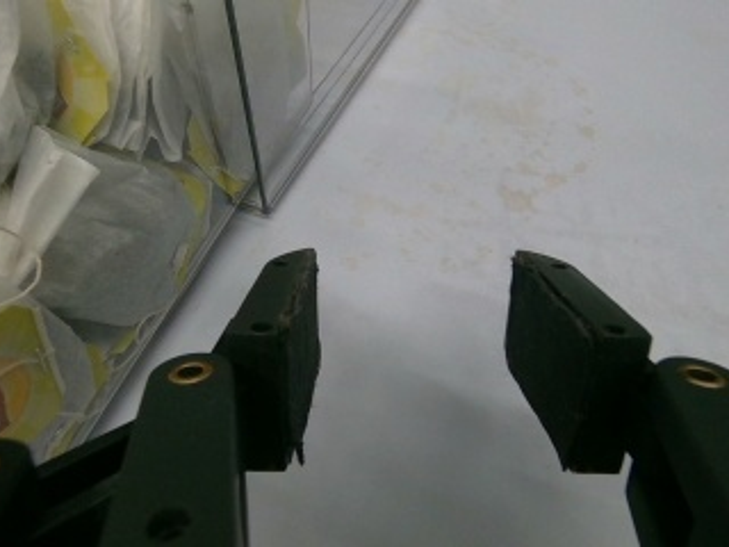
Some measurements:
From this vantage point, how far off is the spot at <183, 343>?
~0.128m
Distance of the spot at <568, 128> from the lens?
~0.186m
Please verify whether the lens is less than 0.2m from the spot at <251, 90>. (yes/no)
Yes
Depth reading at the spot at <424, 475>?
~0.110m
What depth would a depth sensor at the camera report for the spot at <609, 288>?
~0.142m
